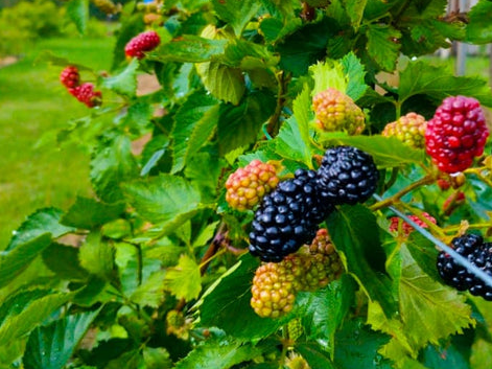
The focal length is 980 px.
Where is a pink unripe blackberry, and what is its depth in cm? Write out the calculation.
Pixel: (457, 134)
Edges: (446, 171), (466, 96)
Size in pixels = √((466 - 446)² + (171 - 96)²) = 78 px
True size ≈ 2.3 cm
Depth = focal length · true size / size in pixels = 980 · 2.3 / 78 = 28.9 cm
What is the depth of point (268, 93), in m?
0.41
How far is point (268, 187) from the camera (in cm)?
31.1
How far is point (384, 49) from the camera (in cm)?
37.5
